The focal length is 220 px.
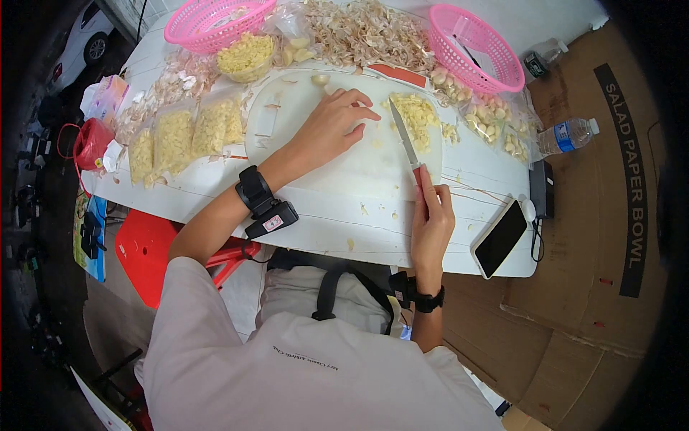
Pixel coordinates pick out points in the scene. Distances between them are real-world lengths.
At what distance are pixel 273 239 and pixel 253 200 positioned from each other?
0.078m

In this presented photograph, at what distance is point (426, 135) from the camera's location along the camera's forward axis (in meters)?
0.321

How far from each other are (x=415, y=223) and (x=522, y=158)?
1.105 ft

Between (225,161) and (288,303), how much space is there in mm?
271

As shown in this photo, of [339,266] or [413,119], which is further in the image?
[339,266]

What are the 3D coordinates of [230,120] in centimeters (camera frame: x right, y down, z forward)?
(-16.6, -14.6, 28.8)

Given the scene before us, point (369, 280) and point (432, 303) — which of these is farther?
point (369, 280)

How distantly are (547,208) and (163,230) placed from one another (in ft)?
3.195

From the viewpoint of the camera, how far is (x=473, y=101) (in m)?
0.334

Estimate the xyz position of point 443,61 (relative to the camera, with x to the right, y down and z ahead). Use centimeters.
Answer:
(20.8, -30.8, 32.2)

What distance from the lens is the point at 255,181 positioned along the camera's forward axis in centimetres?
24.0

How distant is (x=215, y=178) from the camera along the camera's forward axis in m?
0.299

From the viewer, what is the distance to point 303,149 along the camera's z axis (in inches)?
10.01

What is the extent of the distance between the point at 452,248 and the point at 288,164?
29.1 cm

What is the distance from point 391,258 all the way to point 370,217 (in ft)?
0.229

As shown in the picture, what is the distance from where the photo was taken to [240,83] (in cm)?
30.4

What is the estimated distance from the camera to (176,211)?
29.5 centimetres

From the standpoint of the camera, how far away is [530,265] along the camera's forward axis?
0.363 m

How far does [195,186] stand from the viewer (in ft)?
0.973

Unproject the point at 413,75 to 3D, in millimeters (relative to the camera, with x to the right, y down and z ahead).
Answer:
(138, -257, 327)
